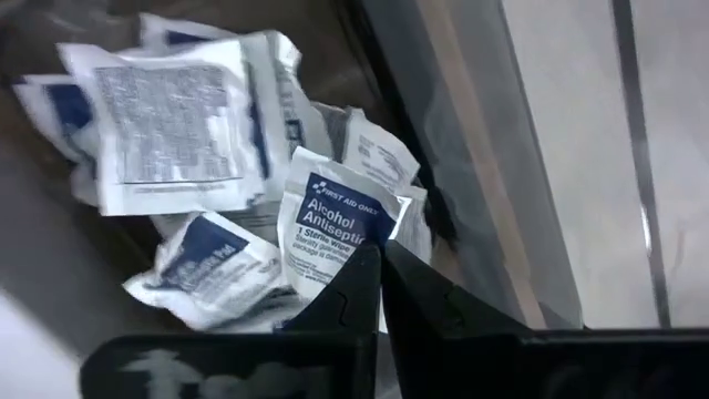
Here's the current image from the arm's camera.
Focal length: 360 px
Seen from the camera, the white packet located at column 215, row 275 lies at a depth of 4.8 inches.
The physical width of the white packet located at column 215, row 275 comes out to 1.5 inches.
